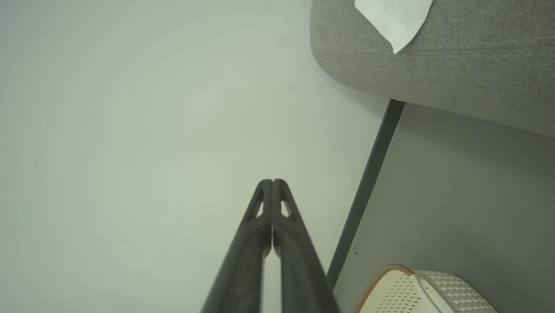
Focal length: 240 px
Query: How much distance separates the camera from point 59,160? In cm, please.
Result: 50.4 centimeters
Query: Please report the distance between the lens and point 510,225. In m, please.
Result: 0.368 meters
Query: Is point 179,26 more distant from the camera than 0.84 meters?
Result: No
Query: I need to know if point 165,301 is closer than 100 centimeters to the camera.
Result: Yes
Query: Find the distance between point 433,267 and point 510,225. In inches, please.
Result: 7.2 inches
